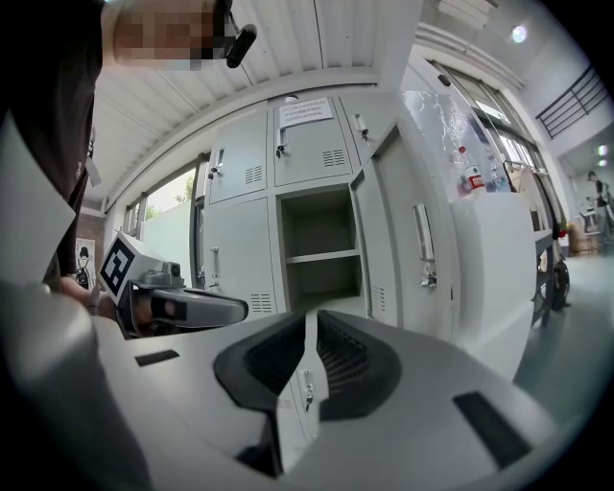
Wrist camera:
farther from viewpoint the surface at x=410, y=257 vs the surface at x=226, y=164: The surface at x=226, y=164.
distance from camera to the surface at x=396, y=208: 25.7 centimetres.
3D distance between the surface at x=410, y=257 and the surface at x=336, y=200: 44.0 centimetres.
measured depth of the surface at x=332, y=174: 44.5 centimetres.
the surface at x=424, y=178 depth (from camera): 17.1 centimetres.
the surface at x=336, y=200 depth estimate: 61.5 centimetres.
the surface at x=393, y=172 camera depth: 24.2 centimetres.
